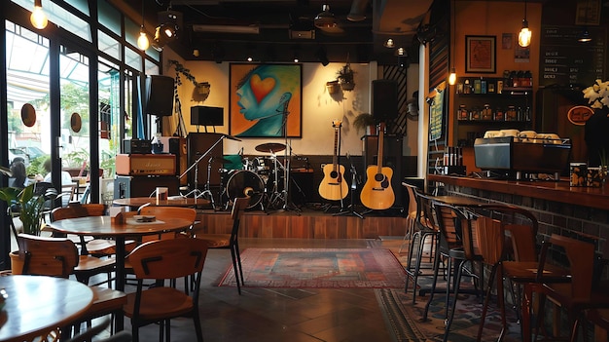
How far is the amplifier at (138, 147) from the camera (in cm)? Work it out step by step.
Opposite edges: (122, 146), (151, 146)
Real size: about 38.5 cm
Size in pixels = 151 - 122 = 29 px
Focal length: about 440 px
Distance from the camera = focal length * real size / size in pixels = 440 * 38.5 / 29 = 584.1 cm
